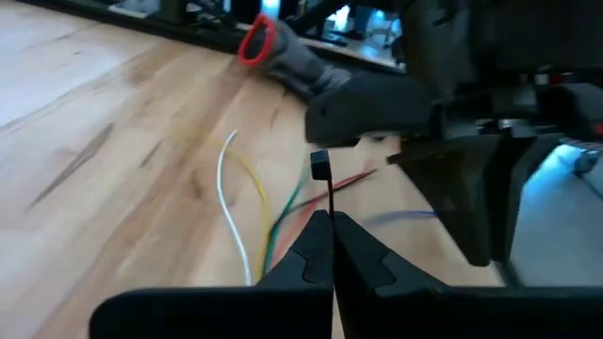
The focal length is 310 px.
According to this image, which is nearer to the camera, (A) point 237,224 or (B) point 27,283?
(B) point 27,283

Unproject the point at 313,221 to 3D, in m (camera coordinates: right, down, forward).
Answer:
(0.003, 0.015, 0.093)

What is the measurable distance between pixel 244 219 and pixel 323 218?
0.376 feet

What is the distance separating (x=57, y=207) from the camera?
17.5 centimetres

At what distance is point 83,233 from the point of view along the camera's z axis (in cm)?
16.6

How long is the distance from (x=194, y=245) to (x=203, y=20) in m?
0.376

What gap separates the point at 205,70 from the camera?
37.2cm

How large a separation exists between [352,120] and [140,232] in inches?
5.32

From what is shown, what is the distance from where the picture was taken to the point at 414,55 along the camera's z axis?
7.05 inches

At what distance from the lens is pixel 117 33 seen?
0.403 metres

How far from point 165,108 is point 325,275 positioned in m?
0.272

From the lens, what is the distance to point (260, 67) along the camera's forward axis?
14.33 inches

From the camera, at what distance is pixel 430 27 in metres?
0.169

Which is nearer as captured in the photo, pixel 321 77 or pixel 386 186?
pixel 386 186

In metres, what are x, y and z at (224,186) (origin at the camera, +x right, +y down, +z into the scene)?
(-0.057, 0.010, 0.219)

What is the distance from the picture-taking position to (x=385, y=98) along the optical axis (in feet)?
0.448

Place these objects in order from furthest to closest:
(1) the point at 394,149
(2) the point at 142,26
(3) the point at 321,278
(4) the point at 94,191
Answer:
1. (2) the point at 142,26
2. (1) the point at 394,149
3. (4) the point at 94,191
4. (3) the point at 321,278

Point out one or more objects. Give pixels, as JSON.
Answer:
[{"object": "upright black ziptie", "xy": [320, 165]}]
